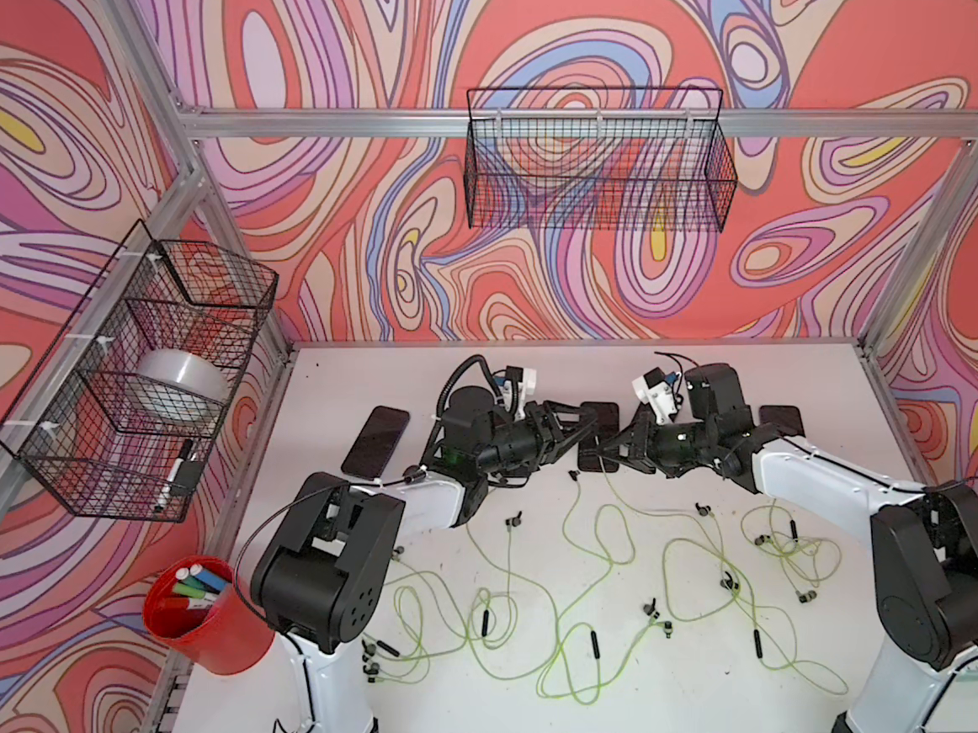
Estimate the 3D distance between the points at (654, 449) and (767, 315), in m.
0.558
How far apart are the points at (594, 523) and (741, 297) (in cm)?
53.8
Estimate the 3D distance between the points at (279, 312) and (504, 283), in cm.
44.9
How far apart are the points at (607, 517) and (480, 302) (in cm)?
48.4
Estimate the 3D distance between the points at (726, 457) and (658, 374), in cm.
20.4
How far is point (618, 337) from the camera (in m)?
1.264
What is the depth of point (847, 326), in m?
1.256
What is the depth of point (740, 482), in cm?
70.7
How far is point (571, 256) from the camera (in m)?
1.124
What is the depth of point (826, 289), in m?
1.178
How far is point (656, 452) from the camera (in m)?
0.816
